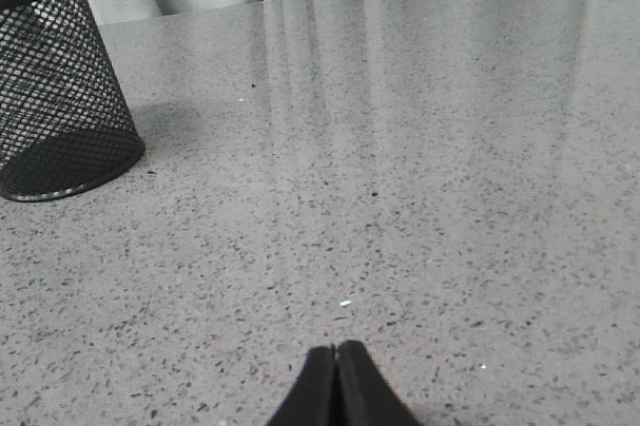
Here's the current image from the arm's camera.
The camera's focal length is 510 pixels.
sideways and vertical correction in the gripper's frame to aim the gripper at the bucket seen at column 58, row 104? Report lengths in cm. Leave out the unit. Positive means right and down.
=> (-14.1, -4.3)
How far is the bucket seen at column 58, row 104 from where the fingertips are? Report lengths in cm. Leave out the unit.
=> 22.9
